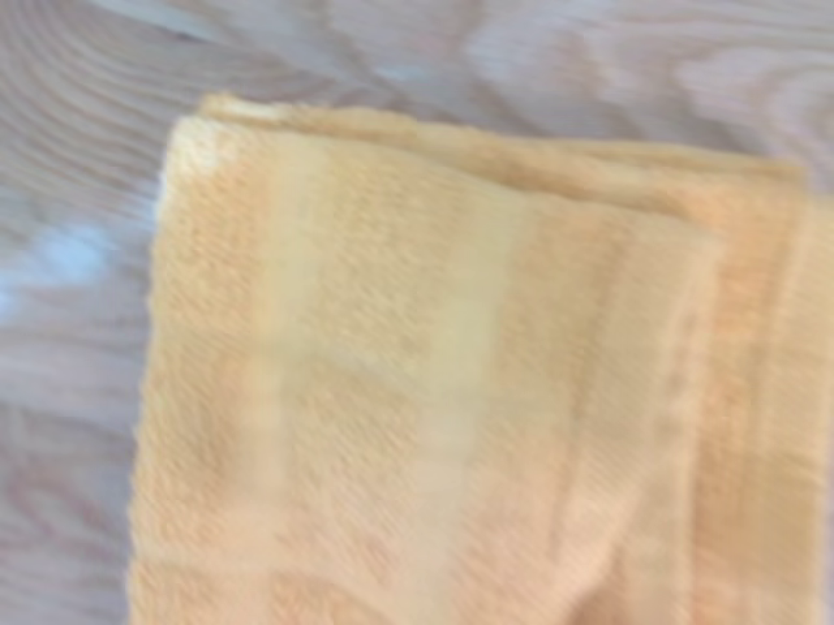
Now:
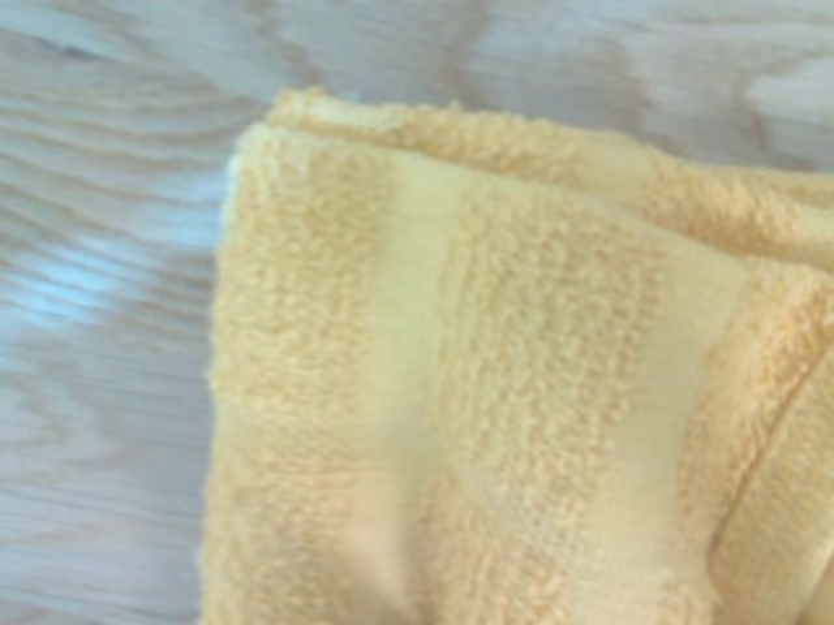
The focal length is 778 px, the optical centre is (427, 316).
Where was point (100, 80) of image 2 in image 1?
[202, 57]
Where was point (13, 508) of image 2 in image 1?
[129, 365]
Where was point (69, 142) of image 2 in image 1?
[179, 101]
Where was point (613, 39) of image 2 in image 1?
[576, 33]
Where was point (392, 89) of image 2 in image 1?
[413, 66]
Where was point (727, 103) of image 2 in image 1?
[661, 80]
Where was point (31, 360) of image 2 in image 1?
[147, 257]
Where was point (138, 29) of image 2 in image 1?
[230, 21]
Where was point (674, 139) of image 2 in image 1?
[620, 107]
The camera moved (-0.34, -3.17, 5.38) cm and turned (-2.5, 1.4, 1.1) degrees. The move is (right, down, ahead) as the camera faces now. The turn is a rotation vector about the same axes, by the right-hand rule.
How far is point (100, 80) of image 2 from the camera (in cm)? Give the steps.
Match in image 1: (202, 57)
Lens distortion: small
With the camera's turn undone = (202, 57) rotated by (2.5, -1.4, -1.1) degrees = (172, 21)
Parallax in x = 172 - 100 = 72 px
Pixels from centre = 172 - 427 = -255 px
Depth = (focal length · move right - pixels from centre · move ahead) / parallax = (778 · (-0.34) - (-255) · 5.38) / 72 = (-264.52 - (-1371.9)) / 72 = 1107.38 / 72 = 15.4 cm
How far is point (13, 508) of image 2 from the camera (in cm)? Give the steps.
Match in image 1: (129, 365)
Lens distortion: small
With the camera's turn undone = (129, 365) rotated by (2.5, -1.4, -1.1) degrees = (108, 337)
Parallax in y = 337 - 508 = -171 px
Pixels from centre = 337 - 316 = 21 px
Depth = (focal length · move down - pixels from centre · move ahead) / parallax = (778 · (-3.17) - 21 · 5.38) / (-171) = (-2466.26 - 112.98) / (-171) = -2579.24 / (-171) = 15.1 cm
